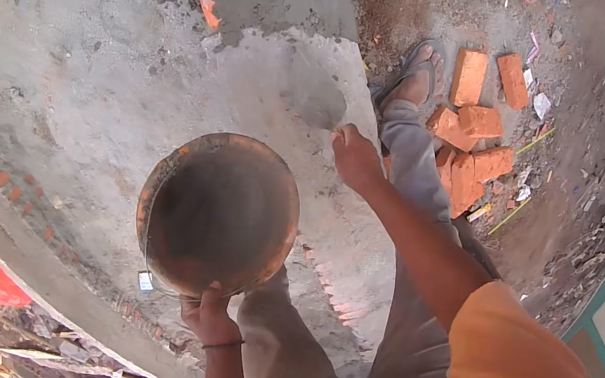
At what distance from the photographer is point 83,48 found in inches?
27.36

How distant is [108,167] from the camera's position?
36.89 inches

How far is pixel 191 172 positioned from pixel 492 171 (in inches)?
33.49

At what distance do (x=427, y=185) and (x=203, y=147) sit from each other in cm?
42.9

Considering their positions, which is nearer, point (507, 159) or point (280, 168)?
point (280, 168)

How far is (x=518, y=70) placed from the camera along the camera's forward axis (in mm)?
738

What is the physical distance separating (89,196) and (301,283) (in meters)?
0.955

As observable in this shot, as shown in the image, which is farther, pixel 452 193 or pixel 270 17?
pixel 452 193

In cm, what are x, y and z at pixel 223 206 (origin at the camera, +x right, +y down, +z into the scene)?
(-14.0, 3.3, 56.4)

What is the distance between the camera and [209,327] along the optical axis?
404mm

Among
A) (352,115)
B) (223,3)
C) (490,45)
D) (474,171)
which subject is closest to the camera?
(223,3)

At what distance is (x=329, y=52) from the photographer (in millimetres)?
563

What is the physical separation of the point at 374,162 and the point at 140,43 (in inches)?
26.75

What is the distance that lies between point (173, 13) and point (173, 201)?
0.485m

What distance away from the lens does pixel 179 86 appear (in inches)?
31.85

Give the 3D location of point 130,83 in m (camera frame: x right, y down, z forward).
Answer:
(-0.486, -0.290, 0.780)

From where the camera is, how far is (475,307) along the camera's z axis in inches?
10.65

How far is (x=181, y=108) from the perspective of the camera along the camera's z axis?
84.1 centimetres

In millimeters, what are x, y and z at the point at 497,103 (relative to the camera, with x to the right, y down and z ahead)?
(594, -243, 820)

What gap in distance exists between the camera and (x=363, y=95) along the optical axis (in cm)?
62.9

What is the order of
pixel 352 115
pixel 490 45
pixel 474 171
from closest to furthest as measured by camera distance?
1. pixel 352 115
2. pixel 490 45
3. pixel 474 171

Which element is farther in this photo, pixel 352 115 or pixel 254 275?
pixel 352 115

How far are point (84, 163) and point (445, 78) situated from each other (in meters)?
1.149
